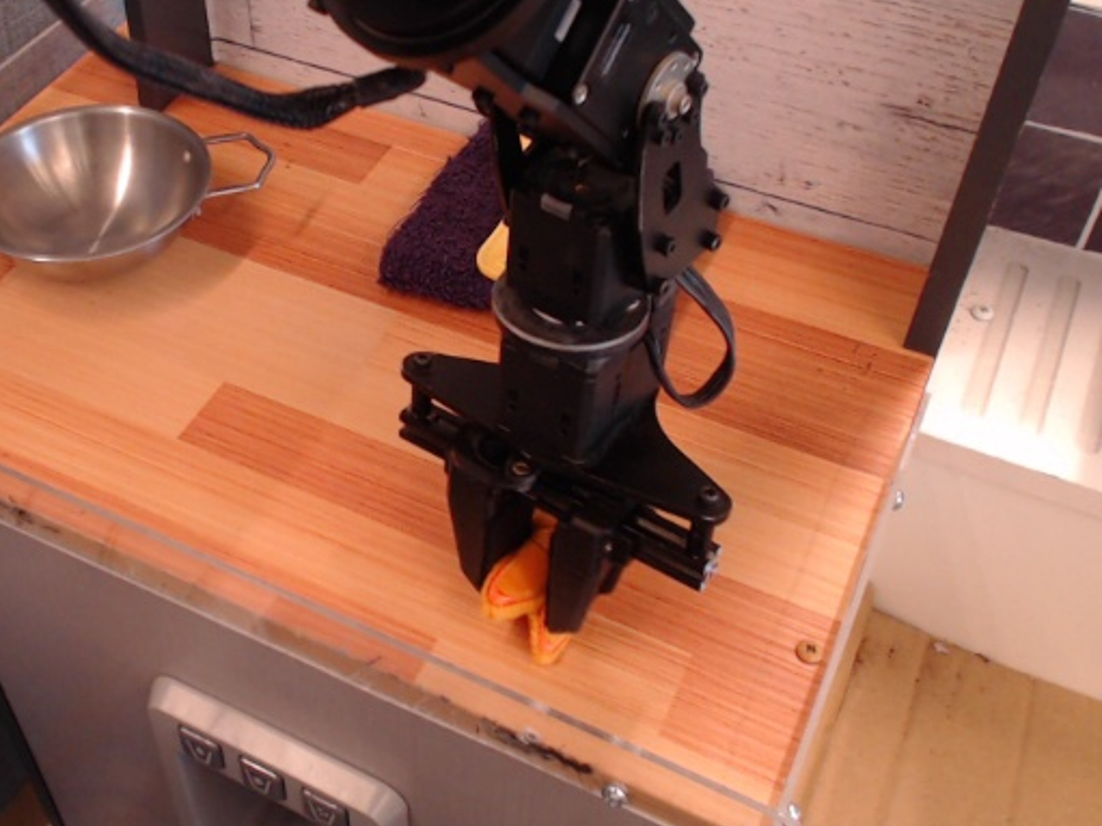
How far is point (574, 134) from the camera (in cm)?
27.1
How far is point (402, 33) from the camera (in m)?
0.23
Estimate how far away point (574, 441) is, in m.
0.35
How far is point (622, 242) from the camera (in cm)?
31.0
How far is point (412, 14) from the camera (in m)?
0.22
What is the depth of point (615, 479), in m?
0.35
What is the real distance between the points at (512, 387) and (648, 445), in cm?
4.2
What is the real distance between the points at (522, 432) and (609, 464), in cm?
2.5
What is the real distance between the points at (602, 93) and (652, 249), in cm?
5.5
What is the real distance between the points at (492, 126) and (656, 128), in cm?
4.6
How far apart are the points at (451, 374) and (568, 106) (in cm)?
13.9
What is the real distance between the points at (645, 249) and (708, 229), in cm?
3.3
